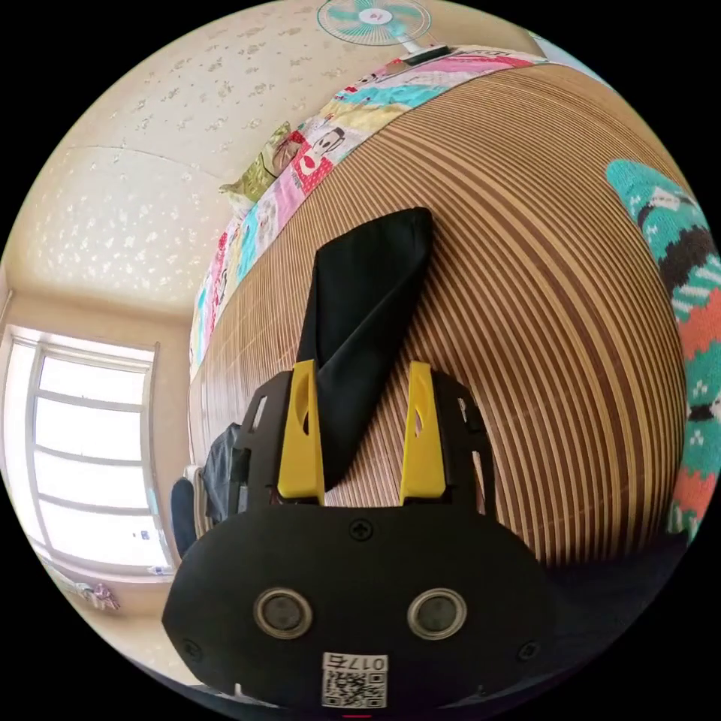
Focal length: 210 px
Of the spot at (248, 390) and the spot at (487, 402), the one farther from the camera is the spot at (248, 390).
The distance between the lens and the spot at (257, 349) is 46.6 centimetres.
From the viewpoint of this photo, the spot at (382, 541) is 4.2 centimetres away.
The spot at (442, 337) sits 19.3 centimetres from the camera.
